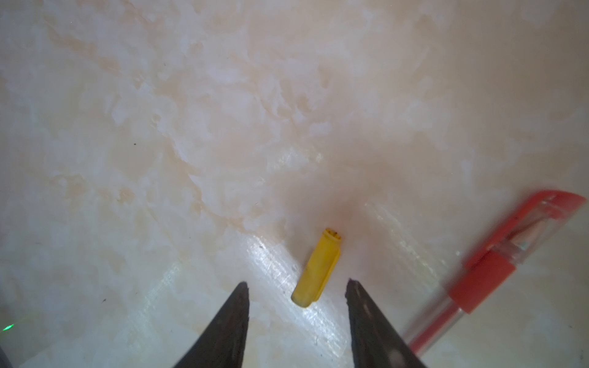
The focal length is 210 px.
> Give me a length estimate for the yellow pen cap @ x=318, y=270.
About 1.8 inches, I think.
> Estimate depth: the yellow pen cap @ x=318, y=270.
Approximately 4.5 inches.
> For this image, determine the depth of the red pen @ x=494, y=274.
The depth is 3.9 inches.
